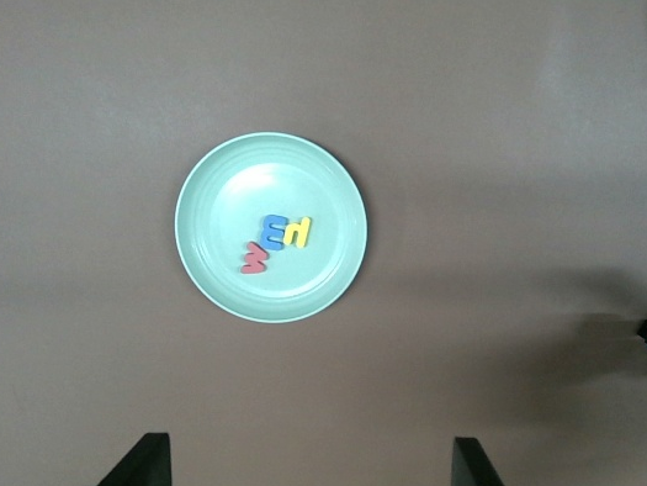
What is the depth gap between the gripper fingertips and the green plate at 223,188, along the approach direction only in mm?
353 mm

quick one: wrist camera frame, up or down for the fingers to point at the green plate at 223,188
Up

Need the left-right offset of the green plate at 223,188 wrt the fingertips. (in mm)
Left by 116 mm

